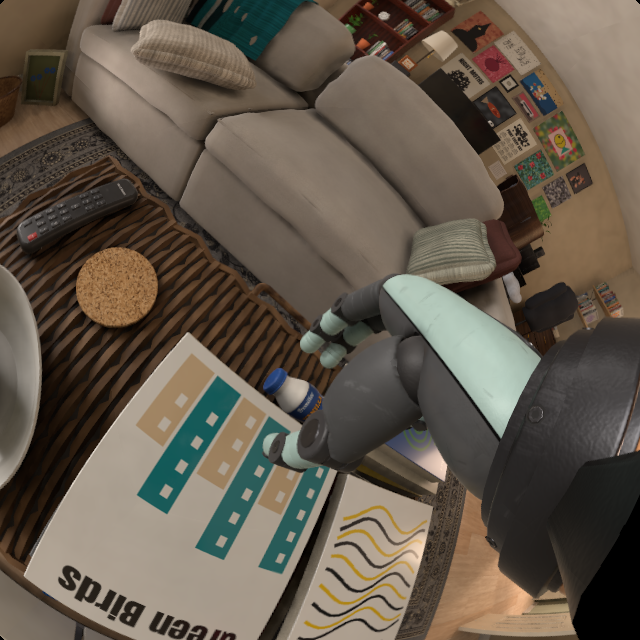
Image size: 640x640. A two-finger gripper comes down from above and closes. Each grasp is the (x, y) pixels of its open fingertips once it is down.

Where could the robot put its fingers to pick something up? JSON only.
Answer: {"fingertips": [[78, 191], [98, 236]]}

